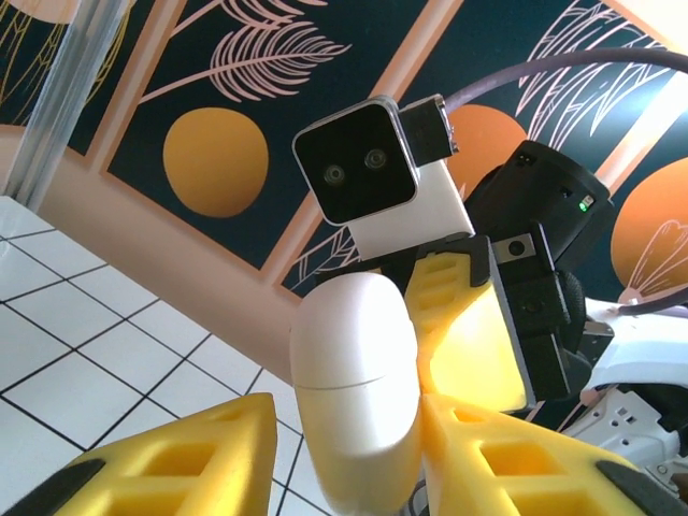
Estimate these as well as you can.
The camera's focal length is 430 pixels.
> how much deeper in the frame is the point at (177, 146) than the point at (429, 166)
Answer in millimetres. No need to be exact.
519
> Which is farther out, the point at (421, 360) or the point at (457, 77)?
point at (457, 77)
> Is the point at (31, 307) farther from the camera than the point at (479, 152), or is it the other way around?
point at (479, 152)
